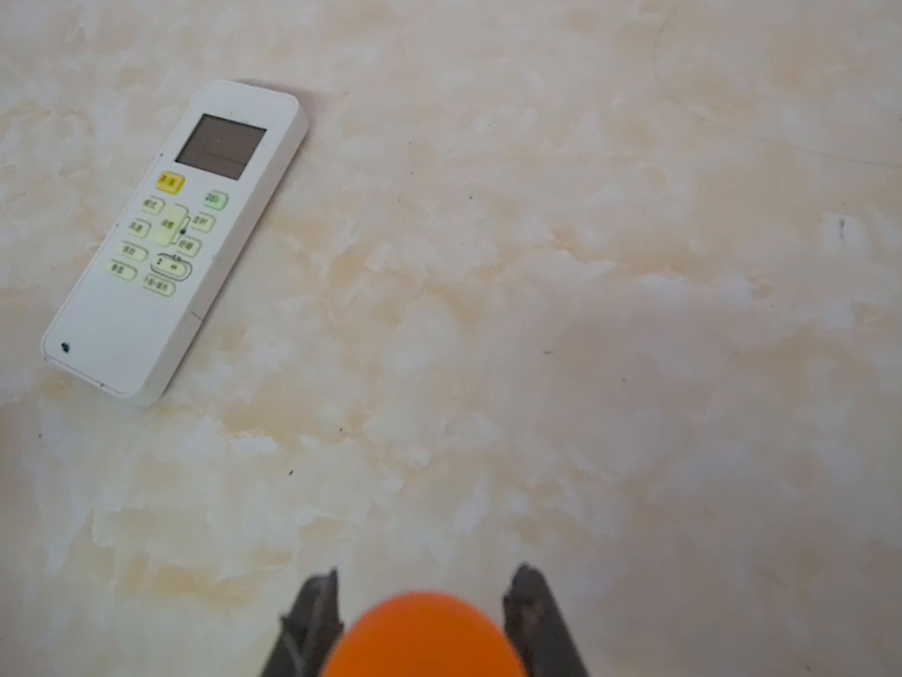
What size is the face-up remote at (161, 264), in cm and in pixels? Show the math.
True size ≈ 13.0 cm
Endpoints: (92, 383), (265, 89)
Size in pixels = √((265 − 92)² + (383 − 89)²) = 341 px
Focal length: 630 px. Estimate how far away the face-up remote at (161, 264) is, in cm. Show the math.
Depth = focal length × true size ÷ size in pixels = 630 × 13.0 ÷ 341 = 24.0 cm
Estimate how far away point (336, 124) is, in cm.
27.8
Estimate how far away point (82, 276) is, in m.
0.25
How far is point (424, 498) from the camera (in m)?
0.20
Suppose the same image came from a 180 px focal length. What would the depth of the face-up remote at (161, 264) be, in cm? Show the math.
Depth = focal length × true size ÷ size in pixels = 180 × 13.0 ÷ 341 = 6.9 cm
